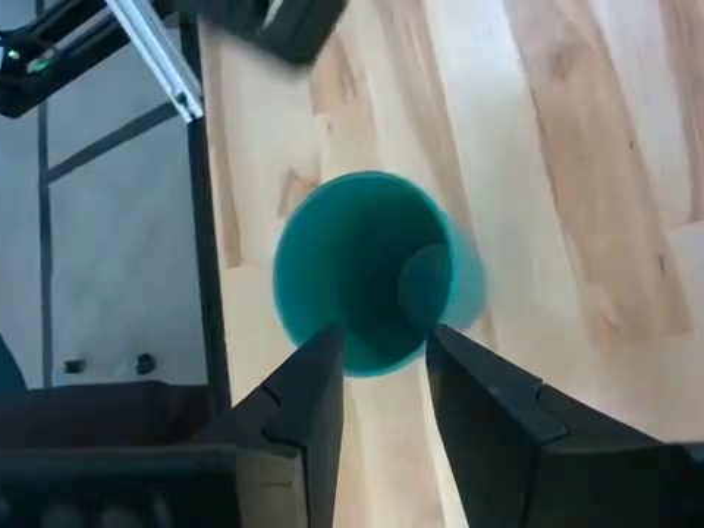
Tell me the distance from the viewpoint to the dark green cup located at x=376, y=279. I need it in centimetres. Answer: Around 26 cm
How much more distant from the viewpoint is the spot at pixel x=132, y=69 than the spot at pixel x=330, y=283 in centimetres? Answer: Around 152 cm
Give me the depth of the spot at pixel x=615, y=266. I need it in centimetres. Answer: Around 23 cm
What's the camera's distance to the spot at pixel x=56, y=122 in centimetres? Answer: Around 195 cm
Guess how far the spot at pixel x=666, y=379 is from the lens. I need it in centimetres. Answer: Around 21 cm
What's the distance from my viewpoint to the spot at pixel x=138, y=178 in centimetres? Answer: Around 165 cm
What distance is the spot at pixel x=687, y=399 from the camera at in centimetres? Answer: Around 21 cm
